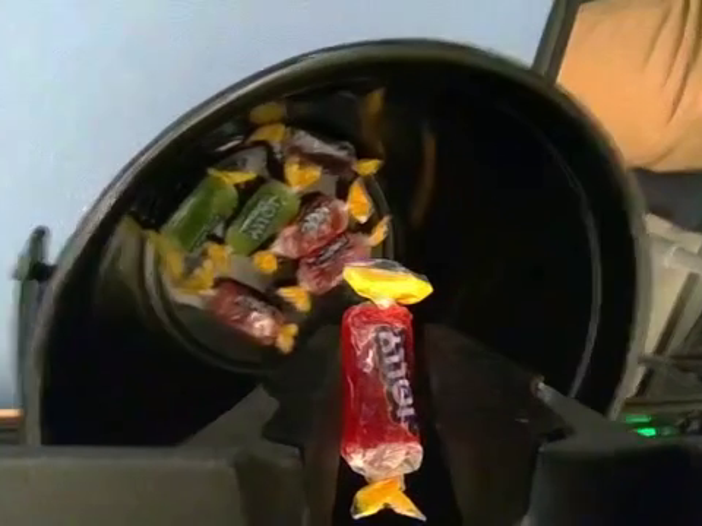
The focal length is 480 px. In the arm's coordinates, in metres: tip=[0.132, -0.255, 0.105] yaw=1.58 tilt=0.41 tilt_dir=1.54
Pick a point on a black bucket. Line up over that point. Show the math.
Black bucket: pixel (553, 203)
Spot straight below the gripper: (380, 350)
Gap right in the image ≈ 0.067 m
Gap up in the image ≈ 0.024 m
Image right, in the arm's axes = (cos(yaw), sin(yaw)) = (cos(1.58), sin(1.58)) = (-0.009, 1.000)
Image up, in the arm's axes = (-sin(yaw), cos(yaw)) = (-1.000, -0.009)
Move = gap right × image right + gap up × image up = 0.067 × (-0.009, 1.000) + 0.024 × (-1.000, -0.009) = (-0.025, 0.067) m
Goal = tip + move = (0.132, -0.255) + (-0.025, 0.067) = (0.107, -0.188) m
Distance to move = √((-0.025)² + 0.067²) = 0.072 m
Lined up to begin with (within 0.02 m)? 0.072 ≥ 0.02, so no
